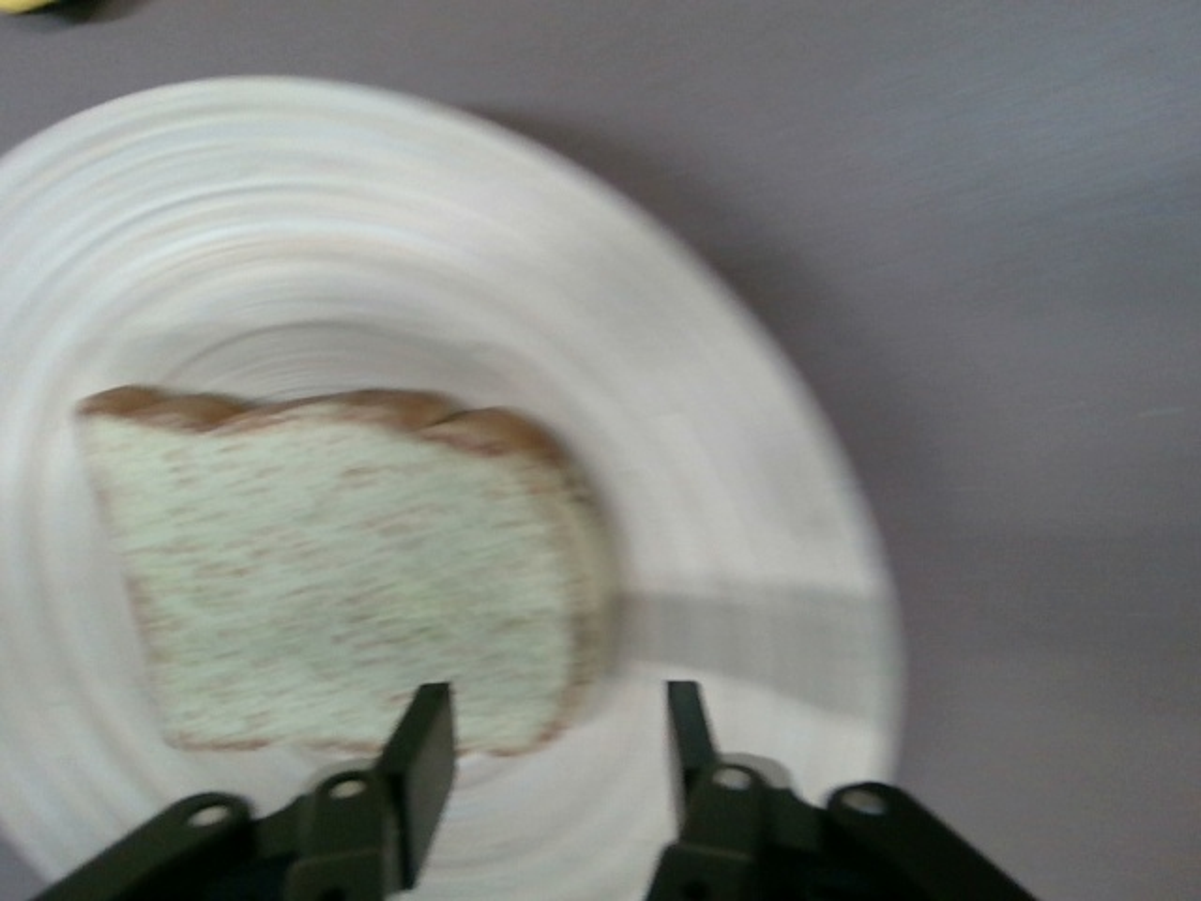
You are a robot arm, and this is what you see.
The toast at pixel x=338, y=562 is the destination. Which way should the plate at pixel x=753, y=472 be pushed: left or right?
Left.

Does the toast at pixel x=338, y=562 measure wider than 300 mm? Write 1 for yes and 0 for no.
0

